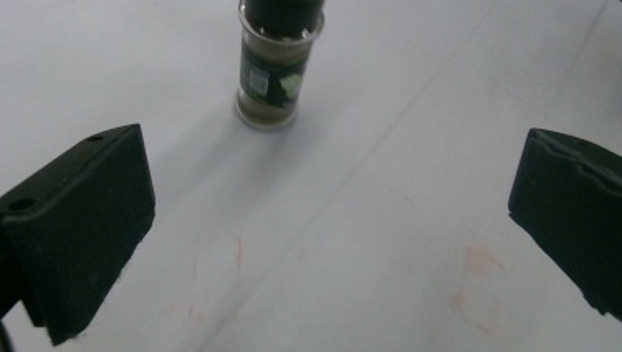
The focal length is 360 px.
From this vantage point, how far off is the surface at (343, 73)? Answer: Estimated at 26.9 cm.
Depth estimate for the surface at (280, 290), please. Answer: Depth: 18.7 cm.
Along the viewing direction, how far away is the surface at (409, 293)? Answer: I'd estimate 20.1 cm.
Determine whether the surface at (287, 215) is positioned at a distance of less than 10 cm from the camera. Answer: No
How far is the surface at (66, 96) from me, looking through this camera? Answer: It's about 21.4 cm away.
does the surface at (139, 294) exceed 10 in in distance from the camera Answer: No
